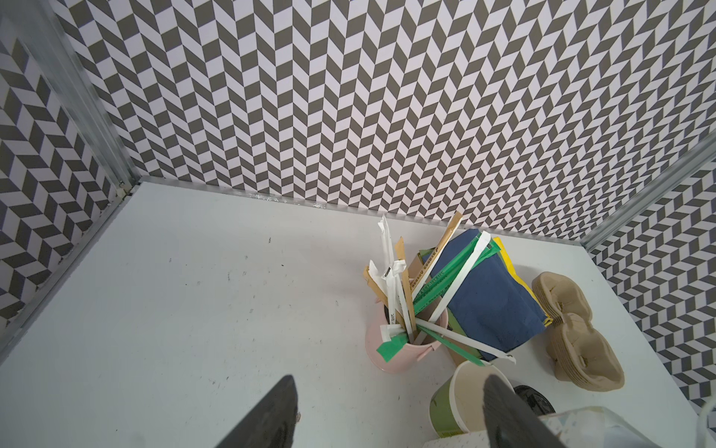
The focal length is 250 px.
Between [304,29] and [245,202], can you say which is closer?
[304,29]

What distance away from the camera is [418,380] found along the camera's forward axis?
0.40 metres

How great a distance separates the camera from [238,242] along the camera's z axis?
455 millimetres

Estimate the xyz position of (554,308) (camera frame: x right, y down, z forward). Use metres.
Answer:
(0.342, 0.123, 0.494)

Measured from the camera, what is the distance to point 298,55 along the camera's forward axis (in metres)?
0.38

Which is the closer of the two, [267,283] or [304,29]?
[304,29]

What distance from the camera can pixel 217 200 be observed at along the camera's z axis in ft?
1.62

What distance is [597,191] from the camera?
0.65 m

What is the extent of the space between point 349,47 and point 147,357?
1.605ft

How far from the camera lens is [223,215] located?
479 mm

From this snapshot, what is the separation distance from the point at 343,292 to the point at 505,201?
0.46 metres

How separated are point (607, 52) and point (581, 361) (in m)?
0.52

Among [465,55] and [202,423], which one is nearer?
[202,423]

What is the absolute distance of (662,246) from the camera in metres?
0.65

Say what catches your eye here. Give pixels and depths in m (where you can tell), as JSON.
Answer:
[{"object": "loose black lid", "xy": [534, 400]}, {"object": "open green cup", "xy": [454, 400], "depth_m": 0.312}]

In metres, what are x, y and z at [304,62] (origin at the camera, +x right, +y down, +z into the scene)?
(-0.115, -0.256, 0.384)

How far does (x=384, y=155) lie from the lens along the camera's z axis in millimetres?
511

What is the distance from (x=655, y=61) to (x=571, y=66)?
0.15 m
